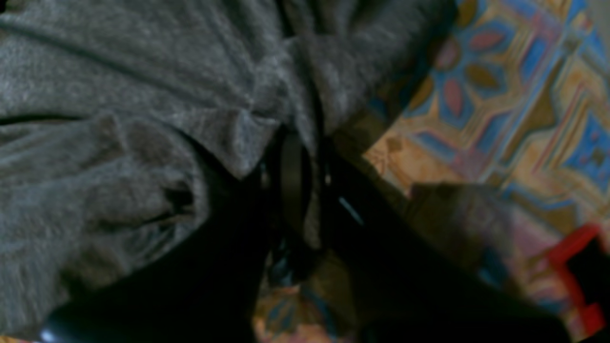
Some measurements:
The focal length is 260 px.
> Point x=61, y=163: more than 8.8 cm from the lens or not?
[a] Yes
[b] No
a
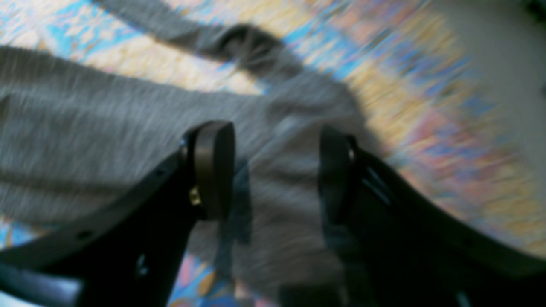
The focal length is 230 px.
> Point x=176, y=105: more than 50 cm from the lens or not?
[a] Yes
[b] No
b
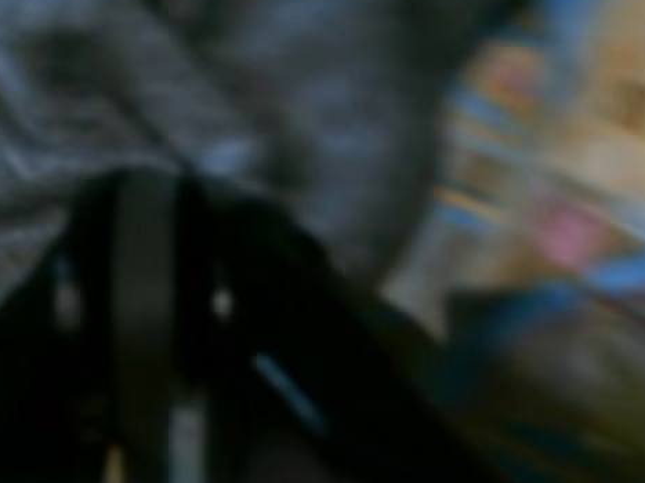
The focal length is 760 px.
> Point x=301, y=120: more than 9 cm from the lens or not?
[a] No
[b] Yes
b
